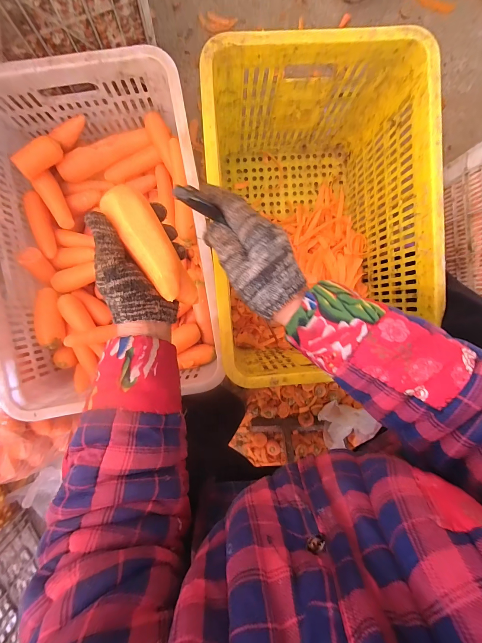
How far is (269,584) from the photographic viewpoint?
164 millimetres

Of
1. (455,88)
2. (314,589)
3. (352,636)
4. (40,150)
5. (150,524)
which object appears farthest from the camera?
(455,88)

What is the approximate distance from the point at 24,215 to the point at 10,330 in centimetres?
24.3

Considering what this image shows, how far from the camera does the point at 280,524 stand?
0.204 m

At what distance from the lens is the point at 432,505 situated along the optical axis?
0.561 ft

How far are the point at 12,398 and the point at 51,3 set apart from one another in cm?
61.5

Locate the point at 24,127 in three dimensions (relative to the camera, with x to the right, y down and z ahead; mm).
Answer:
(-394, -354, 496)

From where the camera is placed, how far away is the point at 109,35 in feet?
1.642

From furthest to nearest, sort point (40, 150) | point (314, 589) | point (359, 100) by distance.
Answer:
1. point (359, 100)
2. point (40, 150)
3. point (314, 589)

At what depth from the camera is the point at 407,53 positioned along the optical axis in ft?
1.426

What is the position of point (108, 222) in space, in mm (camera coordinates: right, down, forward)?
(-120, -89, 245)

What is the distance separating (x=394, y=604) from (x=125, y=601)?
6.47 inches

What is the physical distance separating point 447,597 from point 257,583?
3.83 inches

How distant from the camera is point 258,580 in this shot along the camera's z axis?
0.162 m

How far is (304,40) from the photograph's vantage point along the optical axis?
0.402 m

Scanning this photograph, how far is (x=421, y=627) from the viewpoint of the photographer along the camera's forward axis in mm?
140

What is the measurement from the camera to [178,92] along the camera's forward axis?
413 mm

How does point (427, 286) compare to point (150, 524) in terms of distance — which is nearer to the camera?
point (150, 524)

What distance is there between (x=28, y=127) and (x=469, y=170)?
0.850m

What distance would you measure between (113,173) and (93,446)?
21.53 inches

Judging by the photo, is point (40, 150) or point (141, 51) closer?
point (141, 51)

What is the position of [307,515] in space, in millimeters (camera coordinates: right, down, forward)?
(52, 153, 214)

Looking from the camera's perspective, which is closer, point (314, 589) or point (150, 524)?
point (314, 589)
